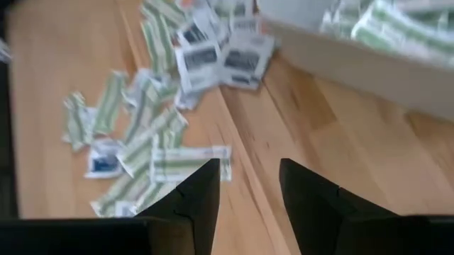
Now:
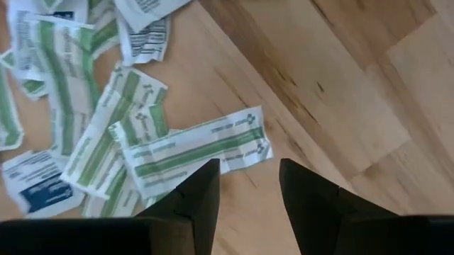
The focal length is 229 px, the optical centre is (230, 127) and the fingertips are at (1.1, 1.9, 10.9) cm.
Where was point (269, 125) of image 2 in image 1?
[233, 159]
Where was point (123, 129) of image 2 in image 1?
[158, 139]
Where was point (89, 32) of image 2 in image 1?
[164, 89]
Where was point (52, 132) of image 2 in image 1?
[125, 132]
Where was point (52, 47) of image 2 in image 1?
[146, 91]
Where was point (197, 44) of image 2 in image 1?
[211, 107]
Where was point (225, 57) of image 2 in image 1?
[222, 117]
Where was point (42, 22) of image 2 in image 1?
[148, 79]
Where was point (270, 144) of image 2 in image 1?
[231, 171]
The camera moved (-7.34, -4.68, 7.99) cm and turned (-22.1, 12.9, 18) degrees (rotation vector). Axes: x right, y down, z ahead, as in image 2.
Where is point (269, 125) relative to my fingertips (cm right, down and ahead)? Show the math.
Same point in image 1: (233, 159)
Lens distortion: small
With the camera's turn undone = (233, 159) rotated by (22.1, -12.9, -18) degrees = (176, 76)
Parallax in x = 176 - 269 = -93 px
Pixels from centre = 176 - 230 = -54 px
Depth = (focal length * move right - pixels from centre * move ahead) / parallax = (229 * (-7.34) - (-54) * 7.99) / (-93) = (-1680.86 - (-431.46)) / (-93) = -1249.4 / (-93) = 13.4 cm
Right of the camera = (x - centre x) * depth / focal length = (269 - 230) * 13.4 / 229 = 2.3 cm
Down from the camera = (y - centre y) * depth / focal length = (125 - 127) * 13.4 / 229 = -0.1 cm
From the fingertips = (right, down, depth) - fingertips = (2.3, -0.1, 13.4) - (1.1, 1.9, 10.9) = (1.2, -2.0, 2.5) cm
Between the fingers? no
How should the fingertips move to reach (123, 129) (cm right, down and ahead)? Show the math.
Same point in image 1: (158, 139)
Lens distortion: small
With the camera's turn undone = (158, 139) rotated by (22.1, -12.9, -18) degrees = (86, 80)
Parallax in y = 80 - 129 = -49 px
Pixels from centre = 80 - 127 = -47 px
Depth = (focal length * move down - pixels from centre * move ahead) / parallax = (229 * (-4.68) - (-47) * 7.99) / (-49) = (-1071.72 - (-375.53)) / (-49) = -696.19 / (-49) = 14.2 cm
Right of the camera = (x - centre x) * depth / focal length = (123 - 230) * 14.2 / 229 = -6.6 cm
Down from the camera = (y - centre y) * depth / focal length = (129 - 127) * 14.2 / 229 = 0.1 cm
From the fingertips = (right, down, depth) - fingertips = (-6.6, 0.1, 14.2) - (1.1, 1.9, 10.9) = (-7.7, -1.8, 3.3) cm
Between the fingers? no
